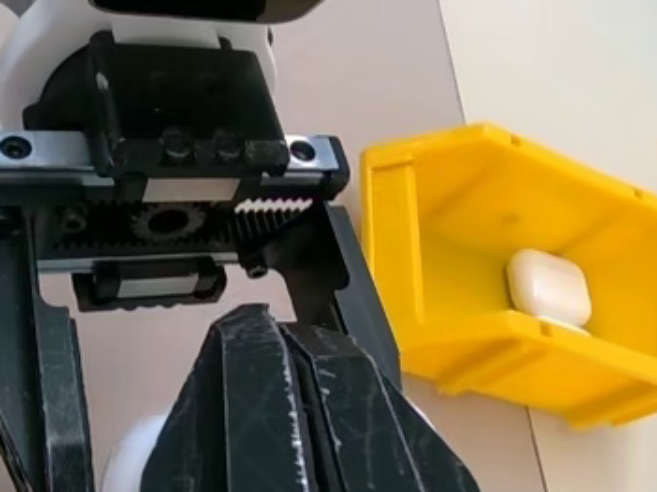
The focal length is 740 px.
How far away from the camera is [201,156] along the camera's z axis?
0.14m

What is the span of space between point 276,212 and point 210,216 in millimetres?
15

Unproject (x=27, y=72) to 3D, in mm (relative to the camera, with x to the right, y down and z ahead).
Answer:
(-63, -37, 150)

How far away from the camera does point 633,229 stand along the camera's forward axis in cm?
43.0

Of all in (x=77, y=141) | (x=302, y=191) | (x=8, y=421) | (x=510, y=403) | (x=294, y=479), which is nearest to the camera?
(x=294, y=479)

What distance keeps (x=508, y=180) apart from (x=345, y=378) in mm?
337

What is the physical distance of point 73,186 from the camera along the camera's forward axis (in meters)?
0.13

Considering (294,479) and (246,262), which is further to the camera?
(246,262)

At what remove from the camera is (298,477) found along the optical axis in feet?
0.20

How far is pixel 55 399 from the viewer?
11.5 cm

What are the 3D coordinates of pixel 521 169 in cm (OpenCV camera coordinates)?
(9.4, -3.7, 38.9)

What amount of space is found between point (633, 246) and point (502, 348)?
0.474ft

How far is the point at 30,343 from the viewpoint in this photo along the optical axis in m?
0.12

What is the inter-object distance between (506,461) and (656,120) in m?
0.38

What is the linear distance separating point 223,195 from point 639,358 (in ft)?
0.85

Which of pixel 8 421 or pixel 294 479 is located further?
pixel 8 421

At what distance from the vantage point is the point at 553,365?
34.2 centimetres

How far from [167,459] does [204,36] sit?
4.18 inches

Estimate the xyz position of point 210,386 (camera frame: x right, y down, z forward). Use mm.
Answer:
(-12, 14, 71)

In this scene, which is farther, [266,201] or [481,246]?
[481,246]

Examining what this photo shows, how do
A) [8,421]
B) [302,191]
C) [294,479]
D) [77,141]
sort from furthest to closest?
[302,191]
[77,141]
[8,421]
[294,479]

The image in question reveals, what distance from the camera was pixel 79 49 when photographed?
145 millimetres

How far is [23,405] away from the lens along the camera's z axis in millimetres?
115
